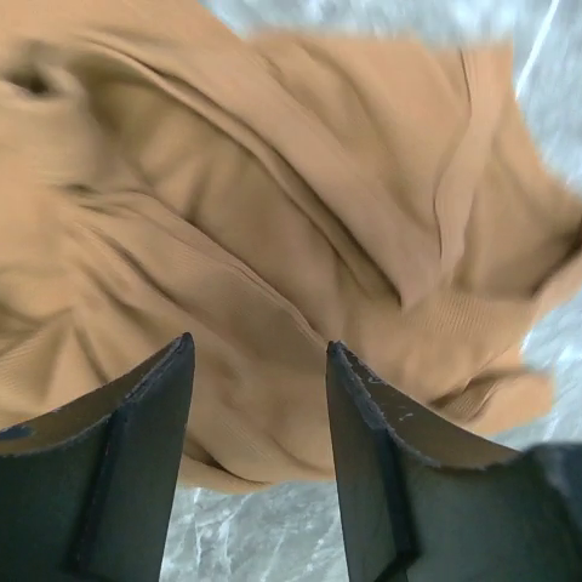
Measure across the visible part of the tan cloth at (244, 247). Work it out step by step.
True size ≈ 18.6 cm
Endpoints: (244, 41), (244, 490)
Apparent size = 490 − 41 = 449 px
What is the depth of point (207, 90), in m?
0.166
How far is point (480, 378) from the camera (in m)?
0.252
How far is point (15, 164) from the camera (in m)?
0.174
